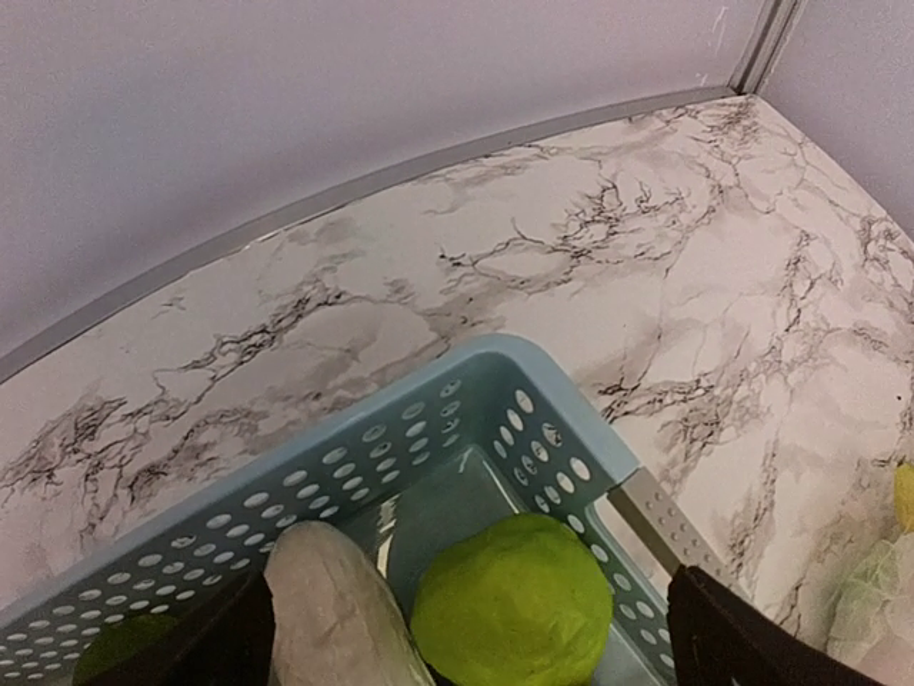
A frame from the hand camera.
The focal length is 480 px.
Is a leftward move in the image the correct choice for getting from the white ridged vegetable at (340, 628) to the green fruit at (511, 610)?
no
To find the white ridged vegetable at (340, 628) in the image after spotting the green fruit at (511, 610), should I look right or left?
left
